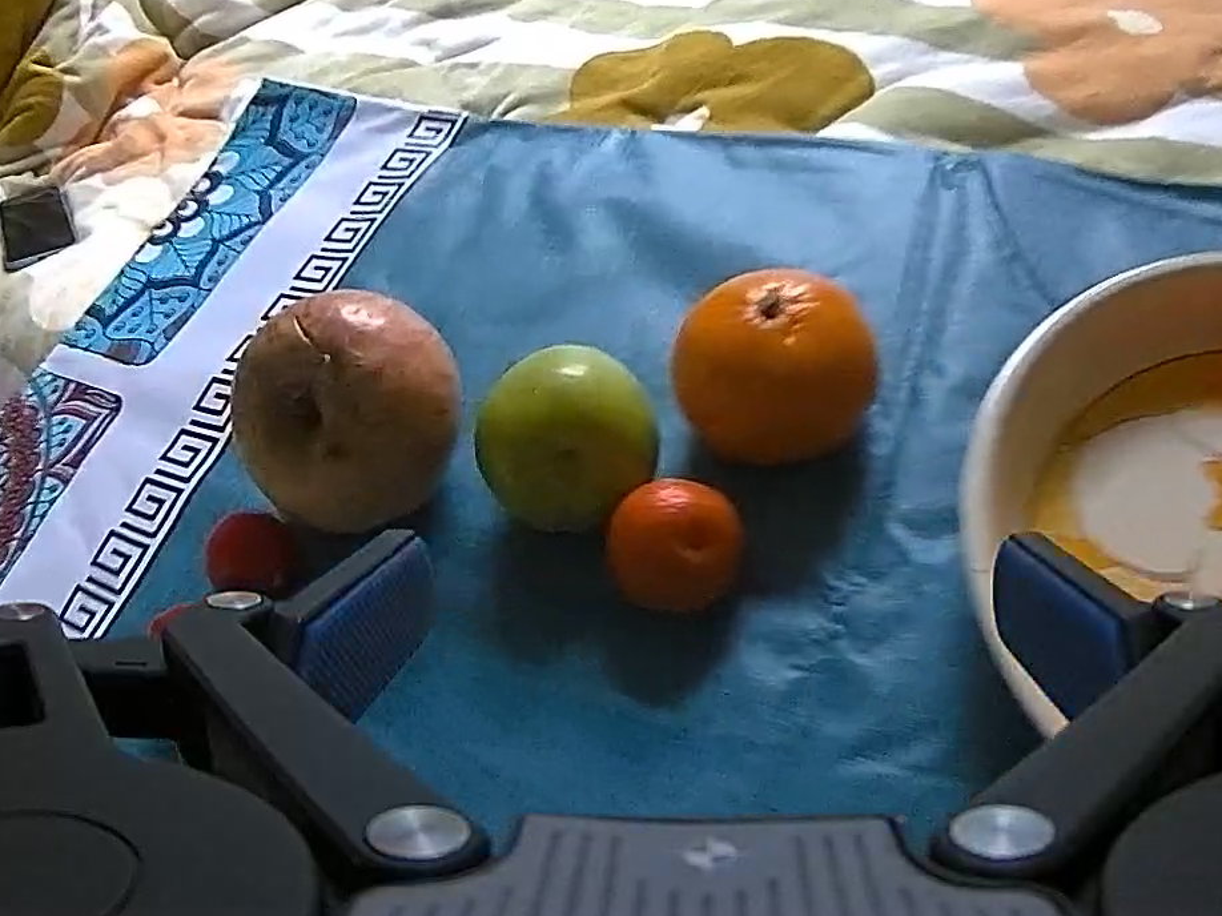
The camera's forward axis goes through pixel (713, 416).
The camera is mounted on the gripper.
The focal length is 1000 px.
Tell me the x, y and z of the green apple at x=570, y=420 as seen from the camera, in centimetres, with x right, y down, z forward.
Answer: (-3.7, 2.9, 27.0)
